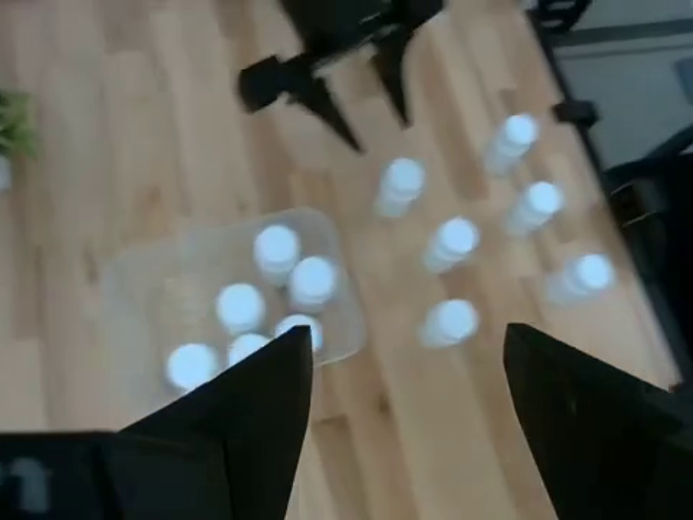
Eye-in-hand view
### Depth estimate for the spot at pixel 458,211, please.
20.8 inches

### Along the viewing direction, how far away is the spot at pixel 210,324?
18.3 inches

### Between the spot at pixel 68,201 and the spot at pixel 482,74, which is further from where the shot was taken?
the spot at pixel 482,74

